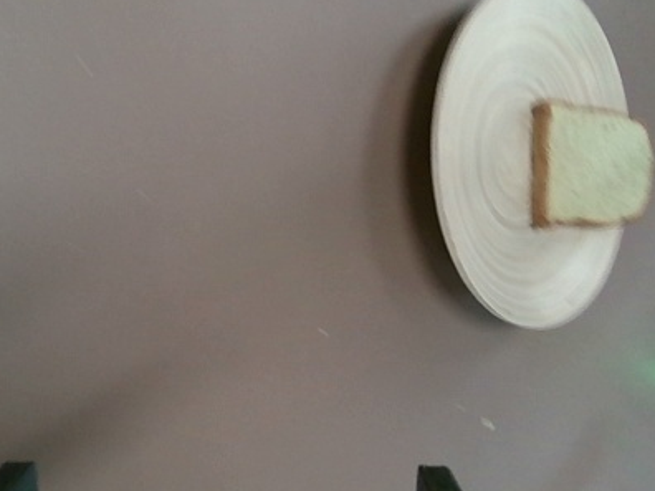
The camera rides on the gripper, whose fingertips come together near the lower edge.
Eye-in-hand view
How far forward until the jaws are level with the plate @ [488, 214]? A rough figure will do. around 37 cm
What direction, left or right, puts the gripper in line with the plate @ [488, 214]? right
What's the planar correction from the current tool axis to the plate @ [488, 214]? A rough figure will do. right 19 cm, up 5 cm
